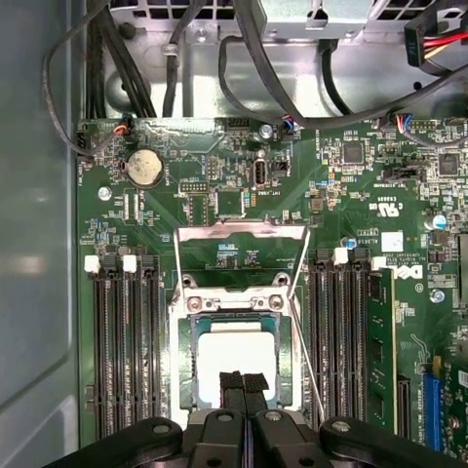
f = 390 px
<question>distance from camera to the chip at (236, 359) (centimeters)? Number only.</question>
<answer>21.5</answer>
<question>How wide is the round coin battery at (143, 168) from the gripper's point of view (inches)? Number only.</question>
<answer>0.9</answer>
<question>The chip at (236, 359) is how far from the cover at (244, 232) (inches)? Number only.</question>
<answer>2.8</answer>
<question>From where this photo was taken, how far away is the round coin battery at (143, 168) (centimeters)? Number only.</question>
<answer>21.9</answer>
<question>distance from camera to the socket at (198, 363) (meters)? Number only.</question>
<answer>0.215</answer>
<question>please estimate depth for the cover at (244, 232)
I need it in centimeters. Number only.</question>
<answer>22.2</answer>
